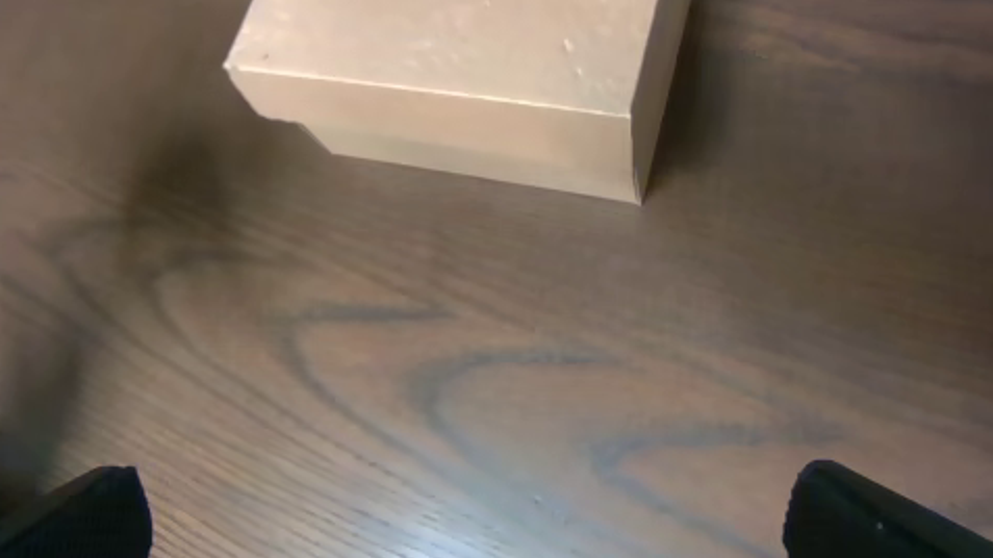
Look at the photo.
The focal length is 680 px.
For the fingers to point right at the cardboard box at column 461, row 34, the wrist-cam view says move up.
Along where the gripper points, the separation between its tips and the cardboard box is two hundred thirty-three millimetres.
